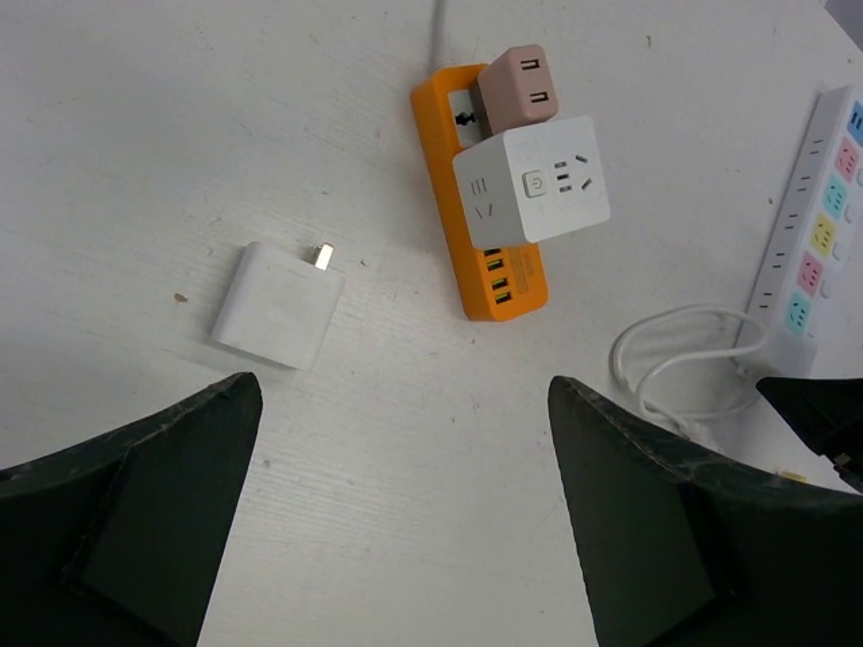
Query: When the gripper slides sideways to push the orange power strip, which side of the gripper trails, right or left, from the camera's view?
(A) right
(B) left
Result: B
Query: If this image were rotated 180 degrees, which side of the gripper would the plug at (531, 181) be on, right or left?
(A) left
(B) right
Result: A
